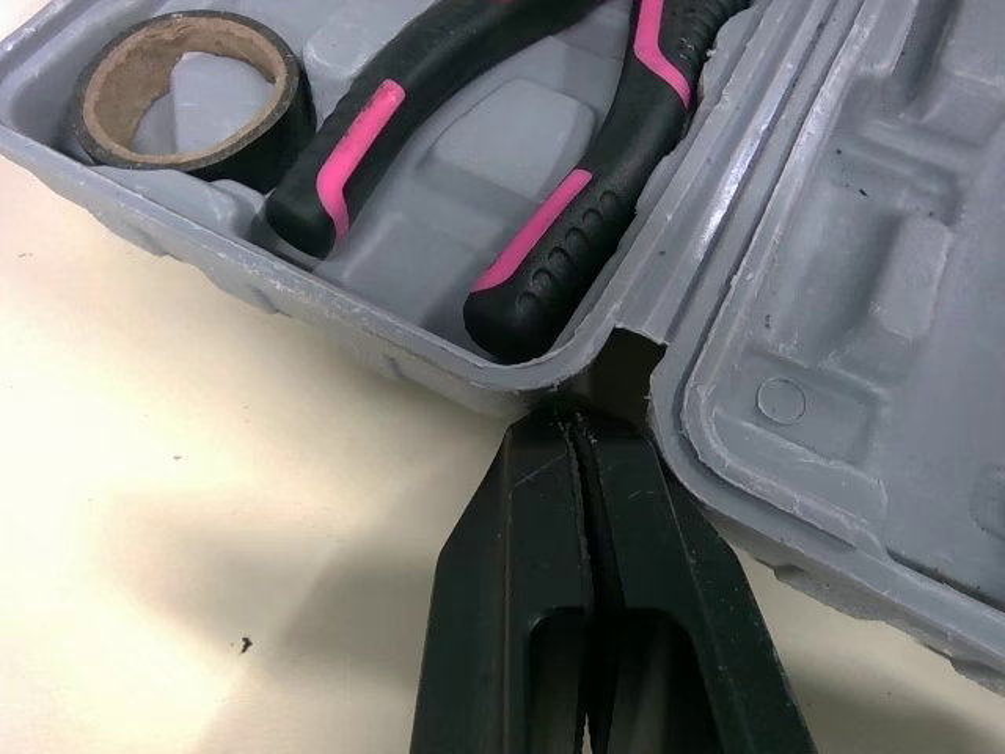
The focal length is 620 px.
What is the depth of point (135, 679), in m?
0.089
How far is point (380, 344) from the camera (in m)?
0.088
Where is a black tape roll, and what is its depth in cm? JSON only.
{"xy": [266, 128], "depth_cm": 10.4}
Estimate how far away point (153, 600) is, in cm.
9.3
